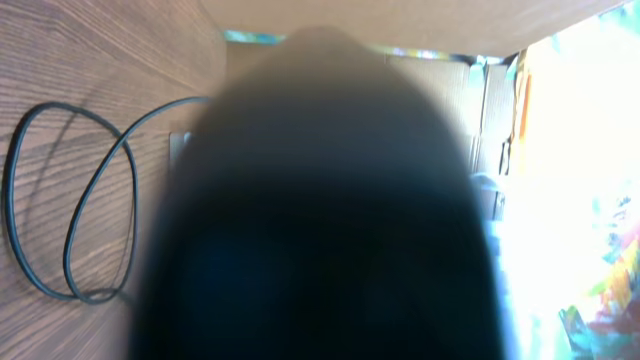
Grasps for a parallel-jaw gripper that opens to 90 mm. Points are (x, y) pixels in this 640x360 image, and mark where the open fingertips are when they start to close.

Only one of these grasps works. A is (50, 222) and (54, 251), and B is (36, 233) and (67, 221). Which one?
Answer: B

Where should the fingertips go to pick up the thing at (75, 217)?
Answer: [[39, 229], [64, 221]]

